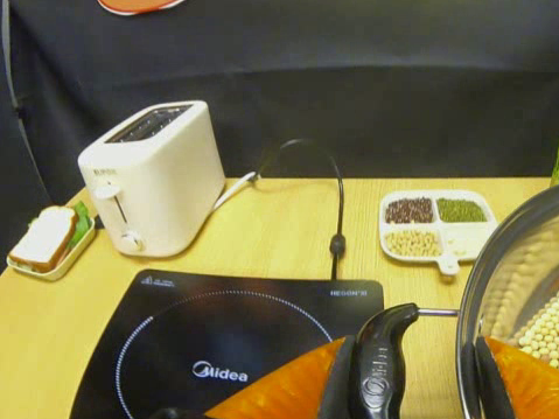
the dish at pixel (x=435, y=222) to the cooktop at pixel (x=231, y=344) depth separation:
13.1 centimeters.
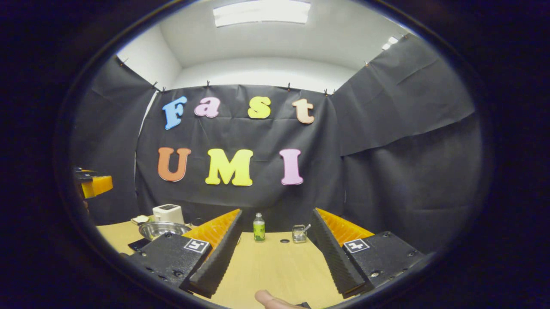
the spot at (x=273, y=118) to the spot at (x=356, y=153) depth separation:
30.3 centimeters.
